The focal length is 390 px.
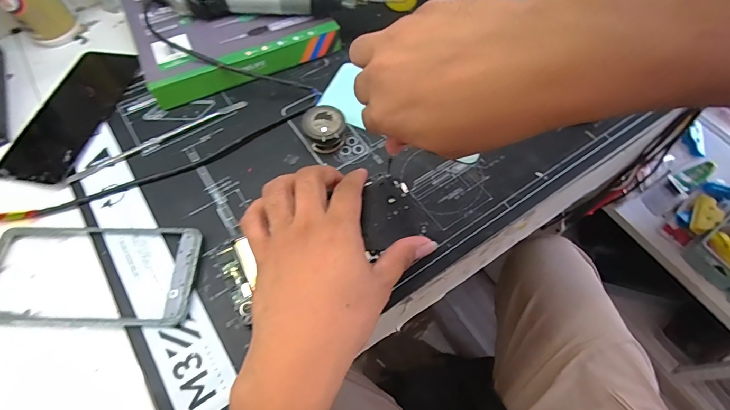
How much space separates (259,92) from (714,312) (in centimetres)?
94.7

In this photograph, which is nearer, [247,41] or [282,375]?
[282,375]

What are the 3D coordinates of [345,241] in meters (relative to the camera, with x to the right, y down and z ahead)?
(-0.012, 0.023, 0.255)

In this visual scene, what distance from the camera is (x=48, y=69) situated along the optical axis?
412 millimetres

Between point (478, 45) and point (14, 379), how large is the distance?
1.183ft

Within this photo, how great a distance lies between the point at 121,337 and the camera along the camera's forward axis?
0.941 ft

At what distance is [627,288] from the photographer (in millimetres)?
1030

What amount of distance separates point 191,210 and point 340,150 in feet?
0.458

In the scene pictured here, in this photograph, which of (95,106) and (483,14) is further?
(95,106)

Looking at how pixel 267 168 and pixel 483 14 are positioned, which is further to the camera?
pixel 267 168

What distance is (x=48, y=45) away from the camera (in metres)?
0.423

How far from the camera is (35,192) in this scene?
33.5cm

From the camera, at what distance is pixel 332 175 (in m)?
0.310

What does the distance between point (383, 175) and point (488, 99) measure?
162mm

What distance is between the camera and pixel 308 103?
15.17 inches

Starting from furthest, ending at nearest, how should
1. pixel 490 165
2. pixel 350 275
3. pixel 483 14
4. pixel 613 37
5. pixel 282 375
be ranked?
1. pixel 490 165
2. pixel 350 275
3. pixel 282 375
4. pixel 483 14
5. pixel 613 37

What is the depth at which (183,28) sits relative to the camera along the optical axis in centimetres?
39.3

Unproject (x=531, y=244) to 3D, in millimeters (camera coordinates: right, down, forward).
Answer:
(254, 61, 599)

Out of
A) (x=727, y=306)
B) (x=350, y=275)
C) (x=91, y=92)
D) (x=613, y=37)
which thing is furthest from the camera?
(x=727, y=306)

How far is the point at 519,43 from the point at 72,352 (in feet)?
1.130

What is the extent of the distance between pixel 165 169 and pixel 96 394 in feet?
0.595

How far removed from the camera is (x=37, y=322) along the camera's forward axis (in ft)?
0.947

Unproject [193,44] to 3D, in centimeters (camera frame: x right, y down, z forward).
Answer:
(-16.7, -15.6, 38.2)
